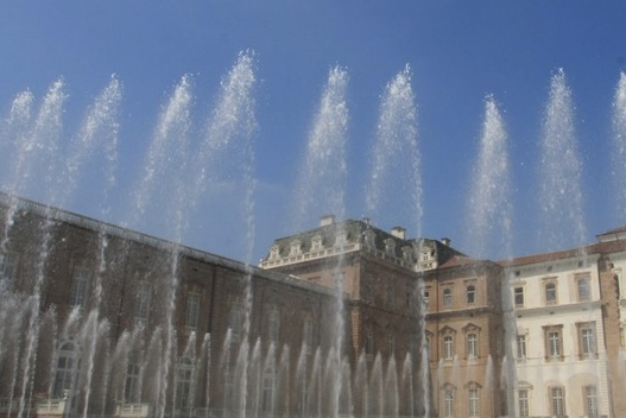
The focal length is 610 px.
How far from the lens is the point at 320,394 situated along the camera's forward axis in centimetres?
4688

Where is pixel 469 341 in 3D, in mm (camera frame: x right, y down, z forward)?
(13881, 11751, 52360)

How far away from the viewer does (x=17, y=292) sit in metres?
33.8

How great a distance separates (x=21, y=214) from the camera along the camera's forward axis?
35.2m

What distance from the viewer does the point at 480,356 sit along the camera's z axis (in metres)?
51.0

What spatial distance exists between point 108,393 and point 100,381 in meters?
0.84

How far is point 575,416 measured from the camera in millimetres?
45065

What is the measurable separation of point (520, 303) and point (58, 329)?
35734 mm

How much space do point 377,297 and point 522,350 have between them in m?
13.3

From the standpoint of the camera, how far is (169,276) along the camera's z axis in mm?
40233

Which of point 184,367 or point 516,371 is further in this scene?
point 516,371

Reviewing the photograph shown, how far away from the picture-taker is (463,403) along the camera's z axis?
5073cm

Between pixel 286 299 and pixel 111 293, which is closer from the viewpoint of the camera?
pixel 111 293

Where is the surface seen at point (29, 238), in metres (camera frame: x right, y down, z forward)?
(-14.91, 1.65, 35.12)

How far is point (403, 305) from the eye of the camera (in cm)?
5566

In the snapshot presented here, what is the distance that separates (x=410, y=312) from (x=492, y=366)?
29.9ft

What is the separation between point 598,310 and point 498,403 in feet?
37.5

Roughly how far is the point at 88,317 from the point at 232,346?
10.5m

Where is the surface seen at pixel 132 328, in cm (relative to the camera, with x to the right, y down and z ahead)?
(-1064, 727, 3853)

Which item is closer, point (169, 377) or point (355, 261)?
point (169, 377)

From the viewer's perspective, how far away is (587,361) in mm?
45858
